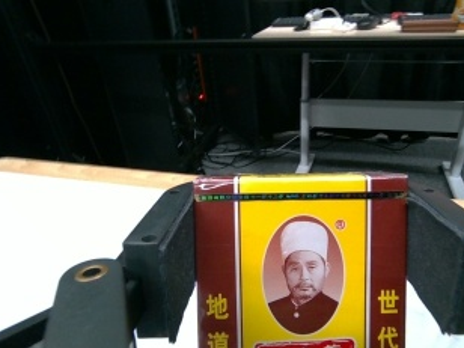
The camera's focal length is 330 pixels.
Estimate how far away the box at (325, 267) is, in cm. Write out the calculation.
Real size ~ 5.7 cm
Edge pixels: (196, 267), (404, 267)
Apparent size = 404 - 196 = 208 px
Distance from the camera = focal length * real size / apparent size = 330 * 5.7 / 208 = 9.0 cm
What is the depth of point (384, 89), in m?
1.764
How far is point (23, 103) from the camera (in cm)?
123.4
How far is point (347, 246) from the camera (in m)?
0.089
